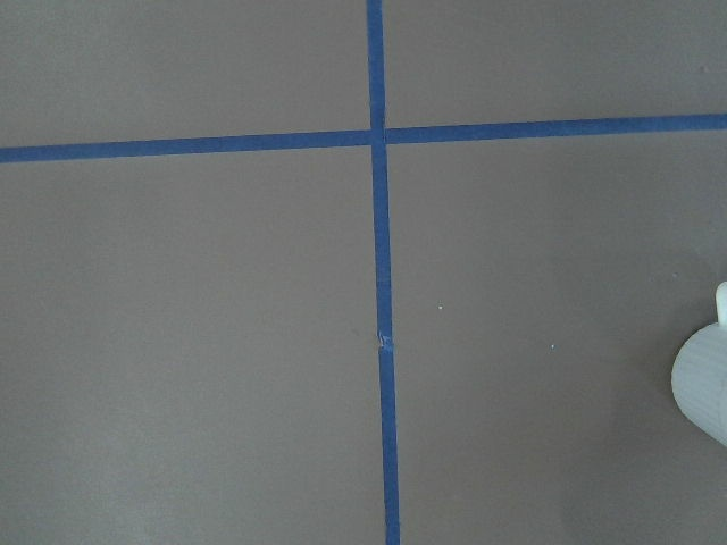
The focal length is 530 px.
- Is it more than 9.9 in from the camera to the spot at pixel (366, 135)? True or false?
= true
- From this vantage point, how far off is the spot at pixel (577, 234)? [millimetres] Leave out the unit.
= 342
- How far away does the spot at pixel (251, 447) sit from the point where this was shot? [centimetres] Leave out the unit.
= 36.1
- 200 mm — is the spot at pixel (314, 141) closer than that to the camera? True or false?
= false
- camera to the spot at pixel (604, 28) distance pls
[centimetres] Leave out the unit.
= 33.0
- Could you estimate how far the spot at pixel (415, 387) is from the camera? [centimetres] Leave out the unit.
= 35.4
